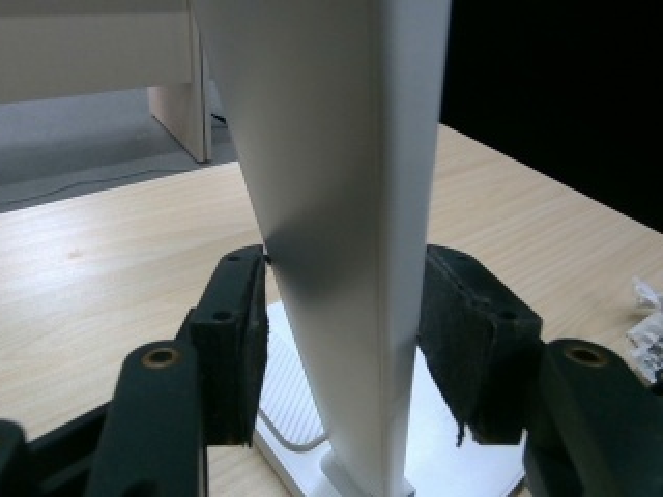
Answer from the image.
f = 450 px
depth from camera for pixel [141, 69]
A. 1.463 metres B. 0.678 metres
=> A
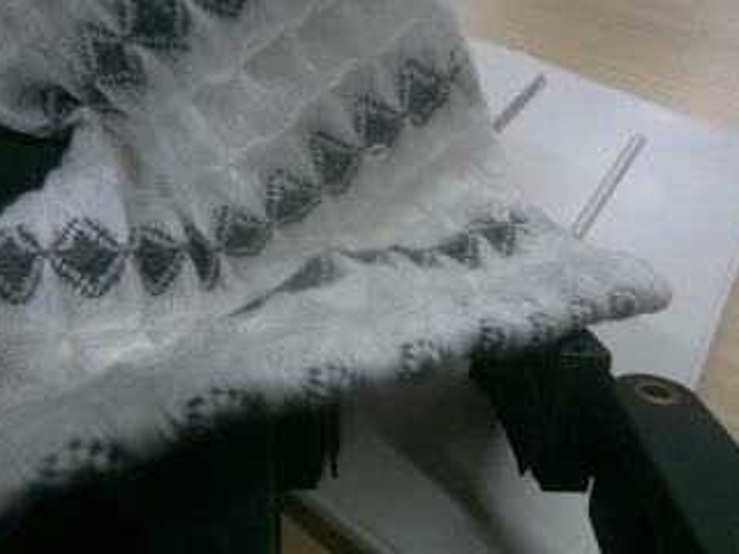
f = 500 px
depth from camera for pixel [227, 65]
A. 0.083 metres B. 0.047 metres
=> A
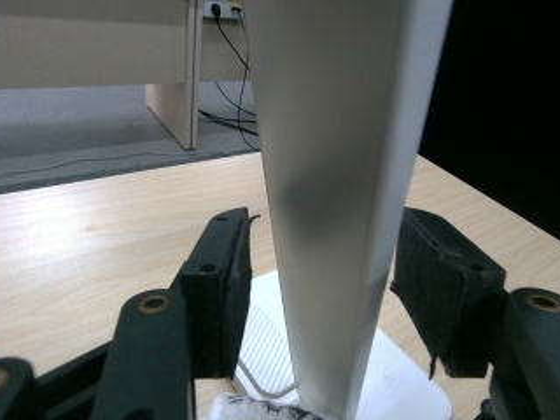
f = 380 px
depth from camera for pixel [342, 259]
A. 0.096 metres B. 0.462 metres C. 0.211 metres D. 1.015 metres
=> A
